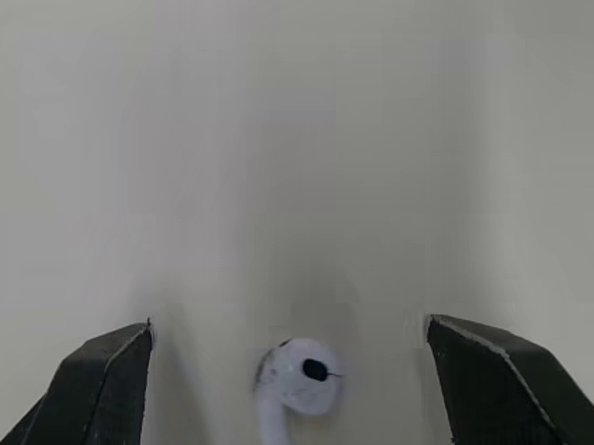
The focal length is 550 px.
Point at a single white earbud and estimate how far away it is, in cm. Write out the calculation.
Location: (291, 383)
Endpoints: (261, 440), (322, 344)
Apparent span = sqrt((322 - 261)^2 + (440 - 344)^2) = 114 px
Actual span: about 2.2 cm
Depth = focal length * actual span / apparent span = 550 * 2.2 / 114 = 10.6 cm
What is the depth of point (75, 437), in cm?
6.6
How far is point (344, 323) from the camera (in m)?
0.107
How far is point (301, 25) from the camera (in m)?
0.103
